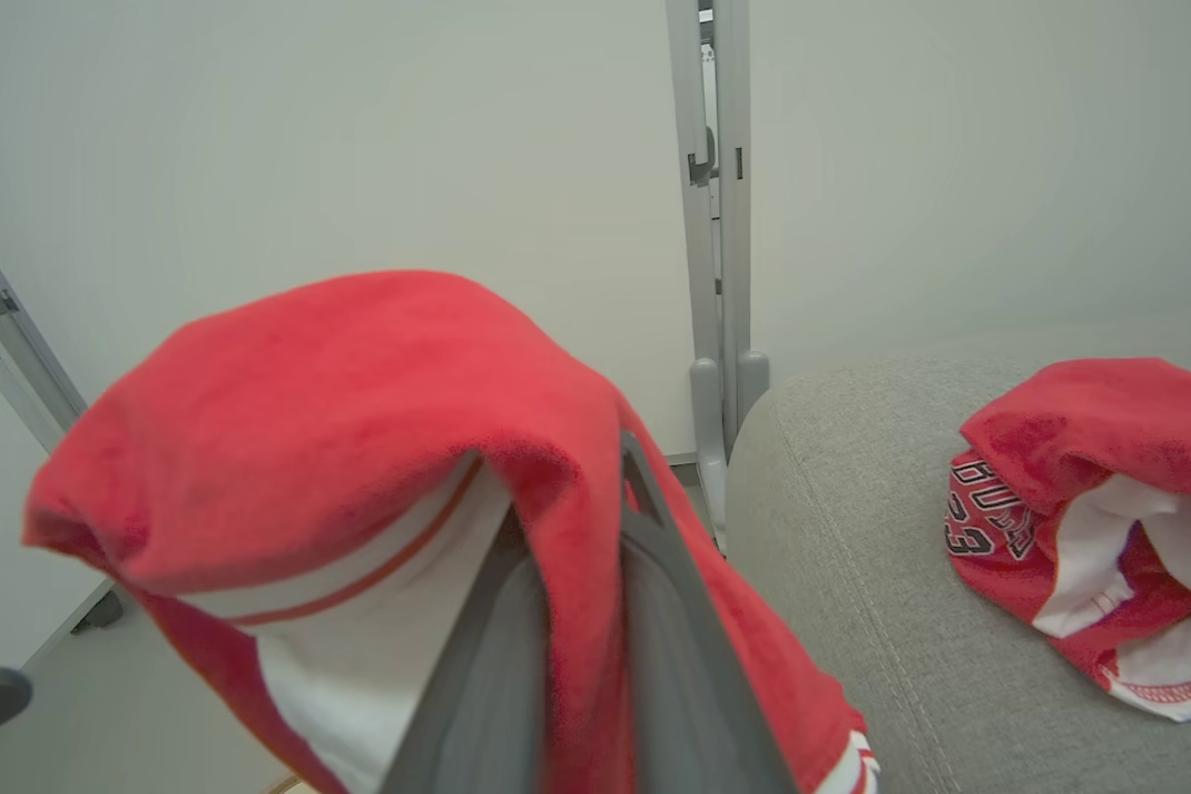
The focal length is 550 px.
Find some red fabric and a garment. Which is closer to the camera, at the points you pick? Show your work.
Red fabric: pixel (308, 404), depth ≈ 8.4 cm
Garment: pixel (1115, 477), depth ≈ 20.4 cm
Comparison: 8.4 < 20.4
Answer: red fabric
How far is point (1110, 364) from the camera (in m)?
0.24
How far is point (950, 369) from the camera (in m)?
0.41
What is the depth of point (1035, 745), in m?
0.20
